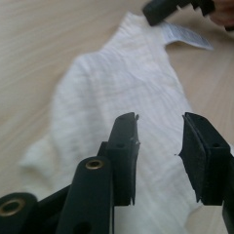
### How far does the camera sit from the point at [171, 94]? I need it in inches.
8.8 inches

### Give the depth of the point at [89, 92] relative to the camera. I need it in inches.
8.1 inches

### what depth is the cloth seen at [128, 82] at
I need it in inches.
8.8 inches

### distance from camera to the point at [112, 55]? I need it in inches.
9.6 inches

